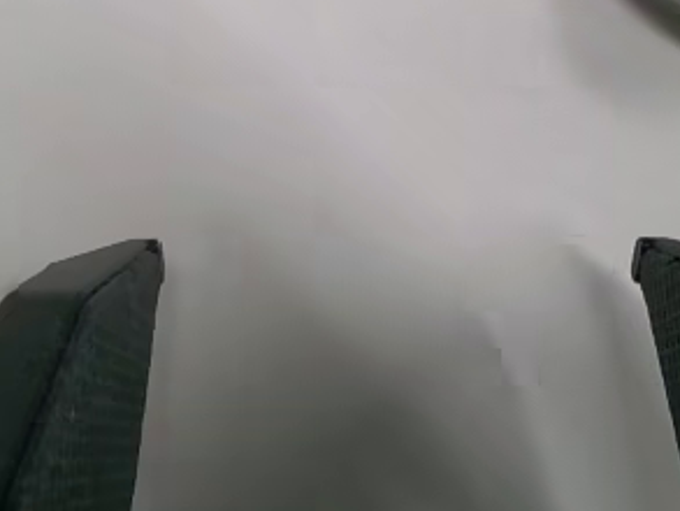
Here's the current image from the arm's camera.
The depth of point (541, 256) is 11.8 cm.
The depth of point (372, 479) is 10.3 cm.
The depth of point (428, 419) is 10.7 cm.
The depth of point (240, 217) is 12.0 cm.
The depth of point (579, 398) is 10.9 cm.
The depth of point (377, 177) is 12.3 cm.
